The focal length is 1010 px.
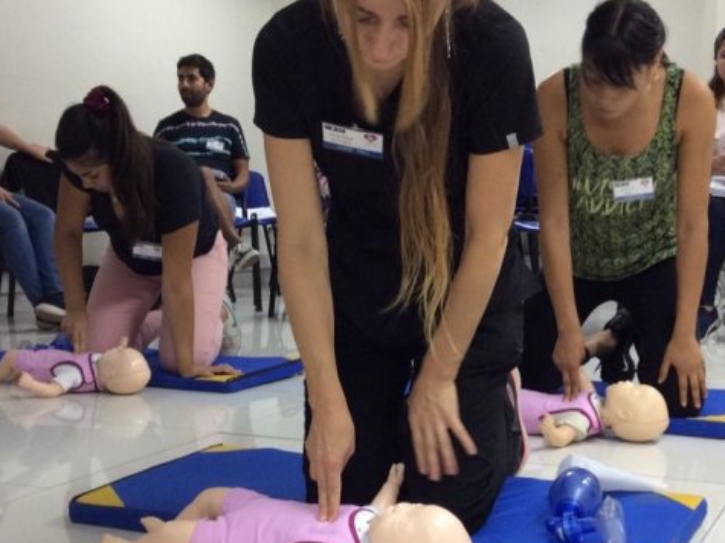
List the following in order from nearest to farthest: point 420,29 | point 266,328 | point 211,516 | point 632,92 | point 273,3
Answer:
point 420,29 → point 211,516 → point 632,92 → point 266,328 → point 273,3

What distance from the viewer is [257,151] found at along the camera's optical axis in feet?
23.8

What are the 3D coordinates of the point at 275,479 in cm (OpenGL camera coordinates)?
(-16, -39, -189)

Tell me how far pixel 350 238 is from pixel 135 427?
3.73ft

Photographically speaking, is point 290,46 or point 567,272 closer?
point 290,46

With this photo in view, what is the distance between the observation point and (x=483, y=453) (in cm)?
162

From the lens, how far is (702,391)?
8.07 ft

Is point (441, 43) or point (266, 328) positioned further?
point (266, 328)

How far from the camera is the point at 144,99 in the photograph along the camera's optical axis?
20.5ft

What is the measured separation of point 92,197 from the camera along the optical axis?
304cm

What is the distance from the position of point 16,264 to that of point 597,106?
3101 millimetres

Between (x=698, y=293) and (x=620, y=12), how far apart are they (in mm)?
684

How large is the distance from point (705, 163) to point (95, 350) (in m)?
1.93

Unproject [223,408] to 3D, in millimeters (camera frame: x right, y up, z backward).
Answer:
(-384, -377, -2793)

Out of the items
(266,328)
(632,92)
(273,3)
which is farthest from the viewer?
(273,3)

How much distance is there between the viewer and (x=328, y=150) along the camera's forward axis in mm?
1561

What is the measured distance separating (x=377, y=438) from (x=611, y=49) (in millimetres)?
975

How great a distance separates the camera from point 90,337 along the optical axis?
3.23 metres

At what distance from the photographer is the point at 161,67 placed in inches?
251

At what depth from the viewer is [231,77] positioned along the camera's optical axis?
6.99 metres

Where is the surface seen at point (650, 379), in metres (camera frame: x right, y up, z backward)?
(0.72, -0.27, -2.51)

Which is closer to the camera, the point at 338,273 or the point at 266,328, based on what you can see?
the point at 338,273

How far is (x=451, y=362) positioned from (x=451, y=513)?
8.9 inches
